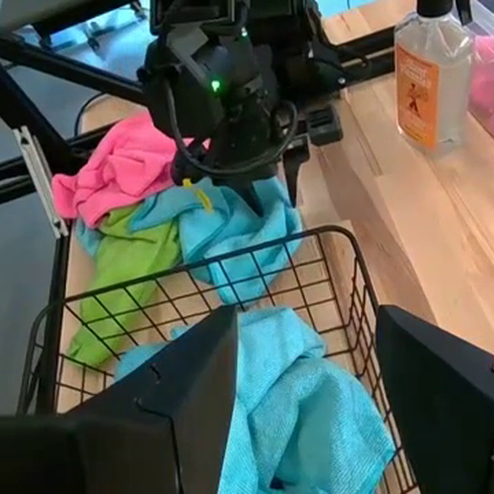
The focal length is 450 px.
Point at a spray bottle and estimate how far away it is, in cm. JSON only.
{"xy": [432, 39], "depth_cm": 41.9}
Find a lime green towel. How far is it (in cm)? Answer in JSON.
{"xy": [133, 254], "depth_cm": 51.0}
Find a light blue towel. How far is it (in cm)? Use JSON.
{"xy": [225, 231], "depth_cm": 51.3}
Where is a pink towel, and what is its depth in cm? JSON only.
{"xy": [124, 172], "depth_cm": 55.8}
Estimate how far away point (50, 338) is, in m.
0.513
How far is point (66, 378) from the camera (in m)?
0.482
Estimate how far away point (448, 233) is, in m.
0.470
